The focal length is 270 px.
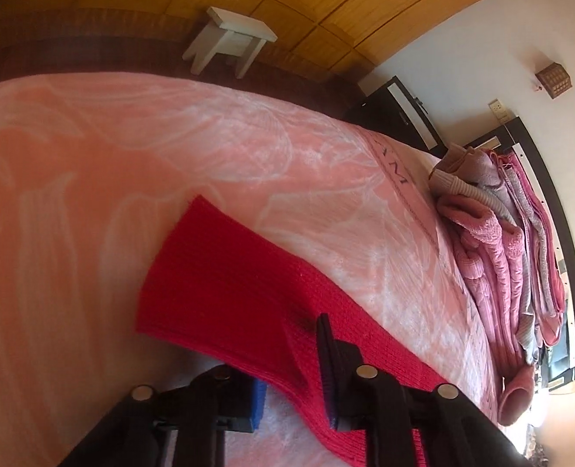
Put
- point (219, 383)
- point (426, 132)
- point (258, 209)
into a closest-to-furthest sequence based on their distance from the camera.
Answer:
point (219, 383)
point (258, 209)
point (426, 132)

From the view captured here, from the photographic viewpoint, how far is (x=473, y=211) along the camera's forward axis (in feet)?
1.07

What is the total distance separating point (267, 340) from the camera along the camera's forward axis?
9.7 centimetres

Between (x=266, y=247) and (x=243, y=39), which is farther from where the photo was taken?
(x=243, y=39)

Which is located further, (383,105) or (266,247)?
(383,105)

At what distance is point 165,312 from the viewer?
86mm

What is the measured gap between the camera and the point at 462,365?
0.24m

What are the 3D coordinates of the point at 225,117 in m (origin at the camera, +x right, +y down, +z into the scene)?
(-0.044, -0.082, 0.175)

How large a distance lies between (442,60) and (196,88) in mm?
1949

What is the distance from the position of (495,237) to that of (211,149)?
36.4cm

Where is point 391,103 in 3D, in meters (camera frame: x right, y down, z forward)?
(0.569, -0.734, 1.289)

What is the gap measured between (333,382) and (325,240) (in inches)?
4.39

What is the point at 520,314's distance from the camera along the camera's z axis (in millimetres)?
336

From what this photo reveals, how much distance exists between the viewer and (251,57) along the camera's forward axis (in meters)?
0.92

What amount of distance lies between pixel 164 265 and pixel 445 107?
6.240 ft

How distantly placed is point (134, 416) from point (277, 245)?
0.361ft

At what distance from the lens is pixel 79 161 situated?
9.2 centimetres

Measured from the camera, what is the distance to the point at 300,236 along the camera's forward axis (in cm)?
16.1

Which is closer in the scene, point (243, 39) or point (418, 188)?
point (418, 188)

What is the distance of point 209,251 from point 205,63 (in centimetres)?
99.0

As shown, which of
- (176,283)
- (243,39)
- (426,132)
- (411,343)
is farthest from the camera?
(426,132)

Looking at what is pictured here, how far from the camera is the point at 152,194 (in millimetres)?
112

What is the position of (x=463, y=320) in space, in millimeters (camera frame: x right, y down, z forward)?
(238, 114, 291)
